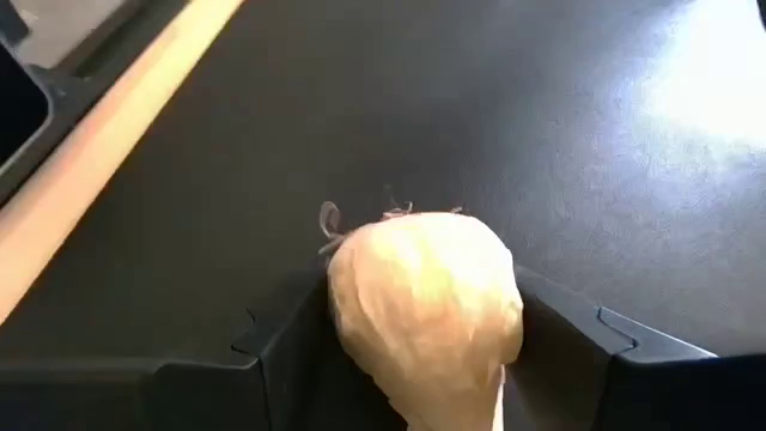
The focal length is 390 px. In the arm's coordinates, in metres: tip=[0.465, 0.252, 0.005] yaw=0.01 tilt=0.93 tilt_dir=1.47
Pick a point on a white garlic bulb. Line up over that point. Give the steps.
White garlic bulb: at (425, 304)
Going straight down, the gripper lands at: (420, 282)
Error right in the picture ≈ -0.006 m
Error up in the picture ≈ -0.016 m
Picture right, in the arm's axes = (cos(yaw), sin(yaw)) = (cos(0.01), sin(0.01)) = (1.000, 0.010)
Picture up, in the arm's axes = (-sin(yaw), cos(yaw)) = (-0.010, 1.000)
Move = error right × picture right + error up × picture up = -0.006 × (1.000, 0.010) + (-0.016) × (-0.010, 1.000) = (-0.006, -0.016) m
Target = tip + move = (0.465, 0.252) + (-0.006, -0.016) = (0.459, 0.236) m
Length of the move = √((-0.006)² + (-0.016)²) = 0.017 m
Lined up before the move (within 0.02 m)? 0.017 < 0.02, so yes
